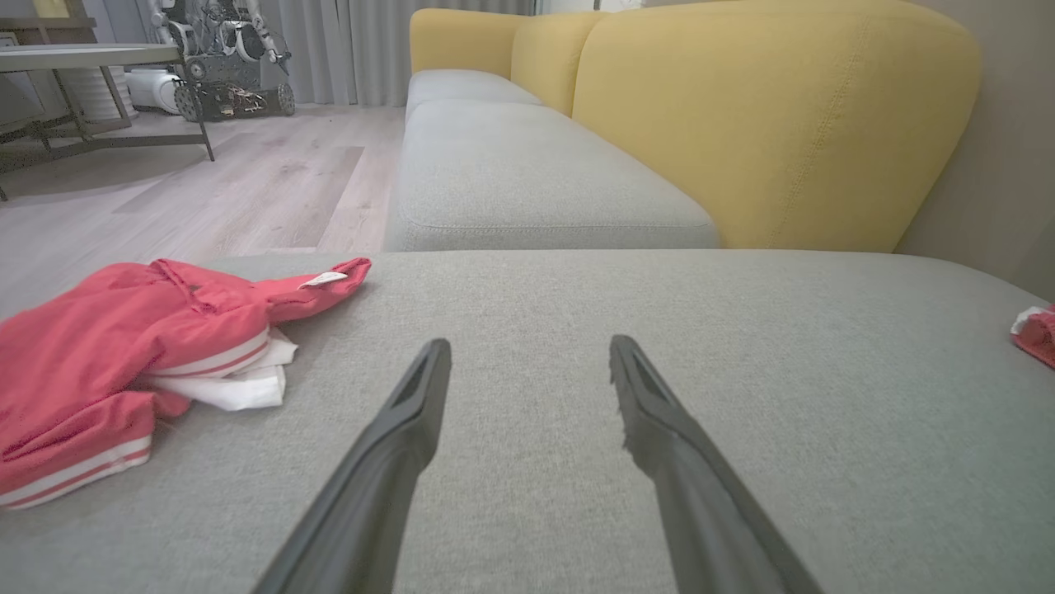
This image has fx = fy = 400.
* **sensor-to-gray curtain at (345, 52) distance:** 3.08 m
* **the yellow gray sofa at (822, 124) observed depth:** 0.57 m
